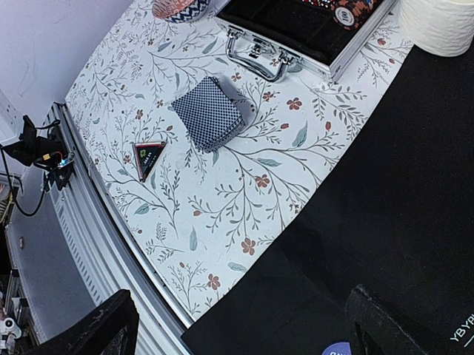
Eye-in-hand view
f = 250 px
Reaching the handle means the fingers travel 2.1 in right, 3.8 in up and 9.1 in forward.
Relative to the jaws, the side-to-side position of the floral cloth seen at (206,214) is 1.5 in left.
Measured along the approach axis, the fingertips are short of the floral cloth seen at (206,214) by 7.5 in.
